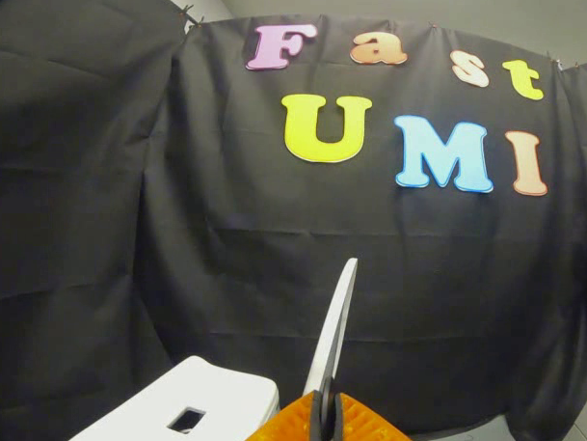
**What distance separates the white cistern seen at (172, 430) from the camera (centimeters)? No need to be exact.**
The camera is 28 centimeters from the white cistern seen at (172, 430).

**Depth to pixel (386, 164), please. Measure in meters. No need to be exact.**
Close to 1.09 meters.

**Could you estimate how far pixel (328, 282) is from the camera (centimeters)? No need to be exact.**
It's roughly 104 centimeters from the lens.

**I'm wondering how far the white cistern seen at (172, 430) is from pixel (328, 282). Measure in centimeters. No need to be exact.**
Estimated: 81 centimeters.

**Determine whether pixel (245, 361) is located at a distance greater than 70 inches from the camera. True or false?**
False.

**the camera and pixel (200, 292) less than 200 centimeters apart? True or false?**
True.

